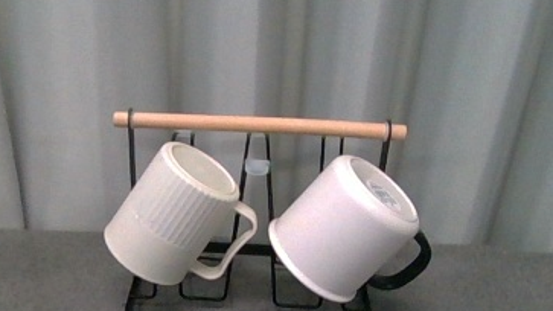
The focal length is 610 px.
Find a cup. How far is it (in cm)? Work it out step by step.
Position in the image: (182, 201)
Edges: (141, 276), (224, 169)
Span in pixels = √((224 − 141)² + (276 − 169)²) = 135 px
Actual span ≈ 11.3 cm
Distance from the camera = focal length × actual span / span in pixels = 610 × 11.3 / 135 = 51.1 cm
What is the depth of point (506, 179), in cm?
67.1
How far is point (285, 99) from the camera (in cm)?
64.3
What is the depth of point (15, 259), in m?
0.648
